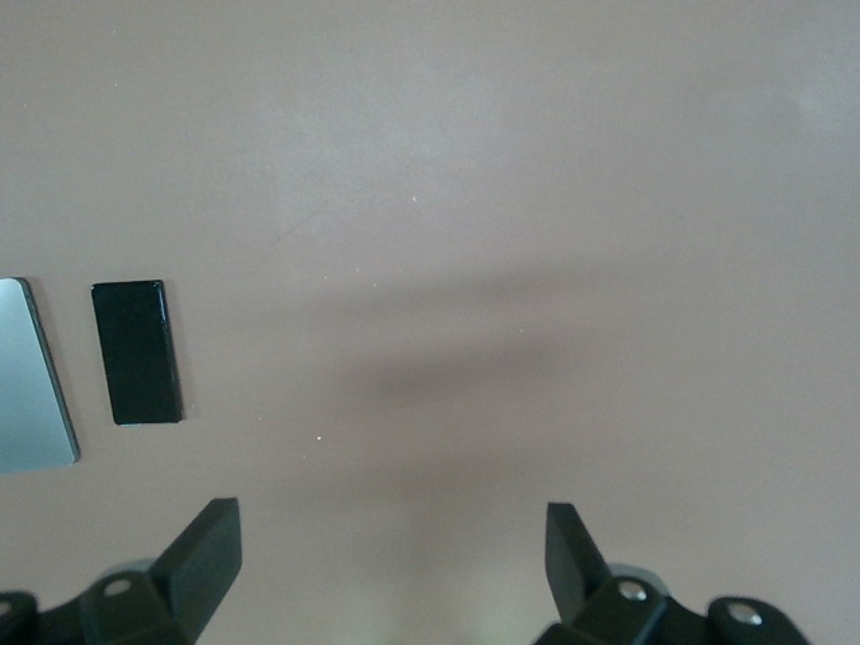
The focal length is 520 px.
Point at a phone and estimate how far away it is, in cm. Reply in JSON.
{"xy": [132, 321], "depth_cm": 54.9}
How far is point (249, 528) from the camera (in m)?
0.609
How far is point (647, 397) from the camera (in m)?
0.591
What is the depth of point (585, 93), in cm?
52.0
